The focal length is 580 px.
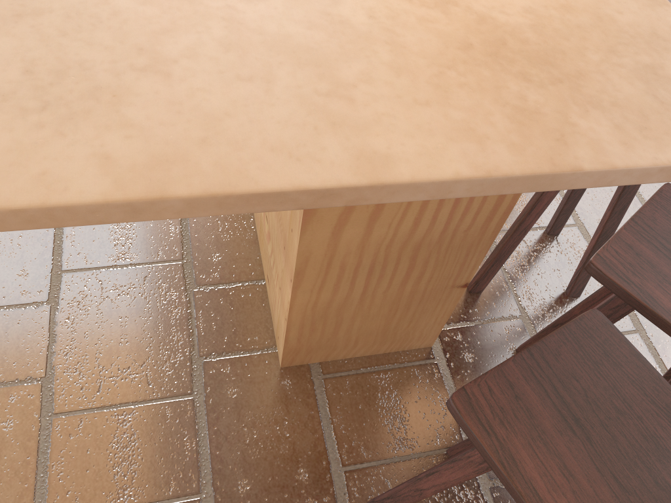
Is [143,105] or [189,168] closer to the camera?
[189,168]

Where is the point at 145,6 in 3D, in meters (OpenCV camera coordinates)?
(-0.28, -0.36, 0.86)

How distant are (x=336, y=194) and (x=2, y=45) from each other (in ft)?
1.60

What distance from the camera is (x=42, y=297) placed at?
1940 millimetres

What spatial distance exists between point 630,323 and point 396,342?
0.96m

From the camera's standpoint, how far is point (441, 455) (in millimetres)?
1808

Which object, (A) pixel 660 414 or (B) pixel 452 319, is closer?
(A) pixel 660 414

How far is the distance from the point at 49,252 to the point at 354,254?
1.21 m

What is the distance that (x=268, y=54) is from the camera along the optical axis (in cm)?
84

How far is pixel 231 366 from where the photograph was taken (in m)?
1.89

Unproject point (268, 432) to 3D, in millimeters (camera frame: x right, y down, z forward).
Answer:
(-205, 554, 1775)

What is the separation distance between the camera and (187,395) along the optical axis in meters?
1.81

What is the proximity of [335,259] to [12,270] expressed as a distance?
4.01ft

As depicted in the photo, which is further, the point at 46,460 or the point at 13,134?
the point at 46,460

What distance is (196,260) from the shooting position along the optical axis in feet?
6.92

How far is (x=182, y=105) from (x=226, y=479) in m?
1.26

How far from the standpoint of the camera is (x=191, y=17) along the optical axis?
2.83 feet

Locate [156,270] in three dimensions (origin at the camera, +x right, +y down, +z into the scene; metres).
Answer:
(-0.64, 0.07, 2.06)

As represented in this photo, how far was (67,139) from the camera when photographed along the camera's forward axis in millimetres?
686

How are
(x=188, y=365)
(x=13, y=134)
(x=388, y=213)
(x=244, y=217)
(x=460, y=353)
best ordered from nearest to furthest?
(x=13, y=134) → (x=388, y=213) → (x=188, y=365) → (x=460, y=353) → (x=244, y=217)

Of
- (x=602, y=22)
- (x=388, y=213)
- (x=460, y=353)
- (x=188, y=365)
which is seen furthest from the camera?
(x=460, y=353)

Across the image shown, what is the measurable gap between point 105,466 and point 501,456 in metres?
1.20

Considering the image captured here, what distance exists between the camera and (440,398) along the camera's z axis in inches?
75.7
